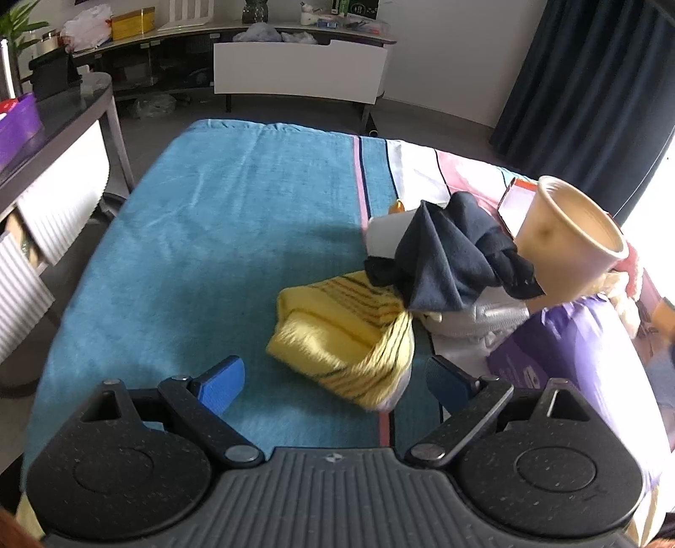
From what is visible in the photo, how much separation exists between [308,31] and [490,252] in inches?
43.24

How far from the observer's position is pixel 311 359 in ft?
0.503

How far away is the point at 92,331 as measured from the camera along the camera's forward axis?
172 mm

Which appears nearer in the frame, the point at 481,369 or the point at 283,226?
the point at 481,369

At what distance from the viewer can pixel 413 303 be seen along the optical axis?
150 mm

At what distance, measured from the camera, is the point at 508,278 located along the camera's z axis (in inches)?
6.48

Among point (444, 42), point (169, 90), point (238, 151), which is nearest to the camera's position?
point (238, 151)

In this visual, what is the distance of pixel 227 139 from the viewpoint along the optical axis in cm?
33.7

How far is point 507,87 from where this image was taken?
4.025 feet

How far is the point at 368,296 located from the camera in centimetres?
16.9

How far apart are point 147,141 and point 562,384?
4.481 ft

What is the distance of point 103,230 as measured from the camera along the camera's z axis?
70.7 cm

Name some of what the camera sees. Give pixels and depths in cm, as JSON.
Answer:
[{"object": "beige cup", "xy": [570, 245], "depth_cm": 15.9}, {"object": "dark knotted garment", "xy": [452, 261], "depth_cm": 15.5}, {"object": "blue towel", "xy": [203, 236], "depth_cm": 23.9}, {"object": "yellow striped knit", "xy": [346, 337], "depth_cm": 15.9}, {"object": "white container", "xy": [384, 236], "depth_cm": 21.4}]

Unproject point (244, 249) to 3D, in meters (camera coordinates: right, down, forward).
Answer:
(-0.073, -0.031, 0.238)

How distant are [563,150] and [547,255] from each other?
1.115 m

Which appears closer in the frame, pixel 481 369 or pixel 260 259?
pixel 481 369

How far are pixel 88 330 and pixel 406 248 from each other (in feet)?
0.715

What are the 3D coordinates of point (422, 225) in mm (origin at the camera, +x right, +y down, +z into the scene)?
(43, -33, 156)
